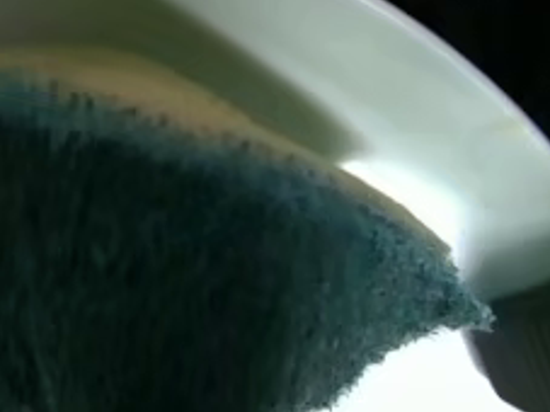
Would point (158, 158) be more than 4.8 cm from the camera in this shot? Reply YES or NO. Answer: YES
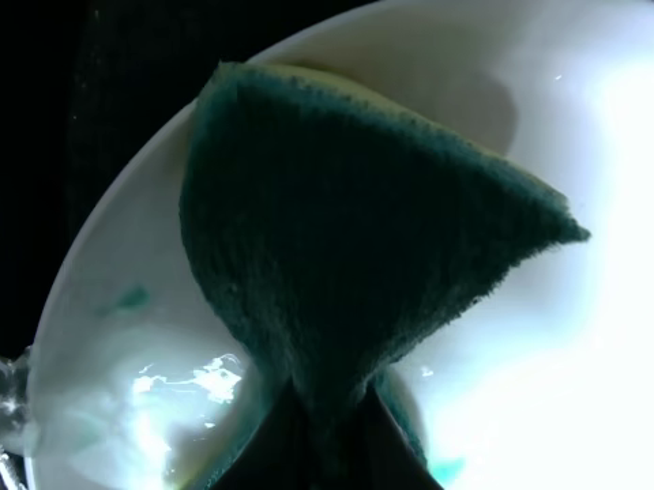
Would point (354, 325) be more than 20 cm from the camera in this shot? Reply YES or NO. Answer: NO
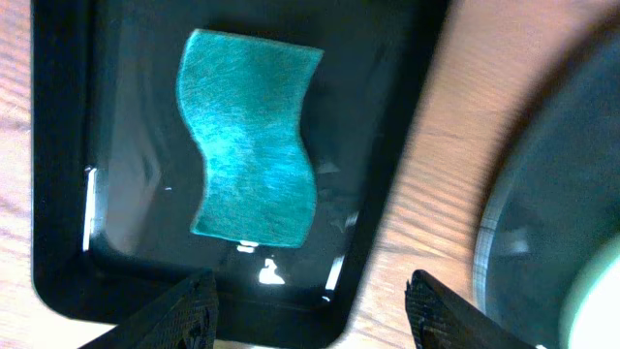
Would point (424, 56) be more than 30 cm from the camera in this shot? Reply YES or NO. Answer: NO
